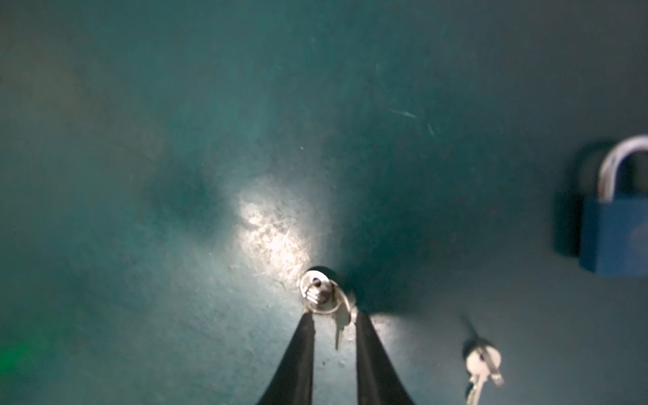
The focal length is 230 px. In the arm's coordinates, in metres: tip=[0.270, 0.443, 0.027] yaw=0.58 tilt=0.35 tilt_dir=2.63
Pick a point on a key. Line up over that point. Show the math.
Key: pixel (484, 357)
Where the gripper would land: (336, 312)
Offset right in the image ≈ 0.063 m
Offset up in the image ≈ -0.015 m
Image right, in the arm's axes = (cos(yaw), sin(yaw)) = (cos(0.58), sin(0.58)) = (0.836, 0.548)
Image up, in the arm's axes = (-sin(yaw), cos(yaw)) = (-0.548, 0.836)
Move = offset right × image right + offset up × image up = 0.063 × (0.836, 0.548) + (-0.015) × (-0.548, 0.836) = (0.061, 0.022) m
Goal = tip + move = (0.270, 0.443) + (0.061, 0.022) = (0.331, 0.465) m
Length of the move = √(0.061² + 0.022²) = 0.065 m
Lined up before the move (within 0.02 m)? 0.065 ≥ 0.02, so no
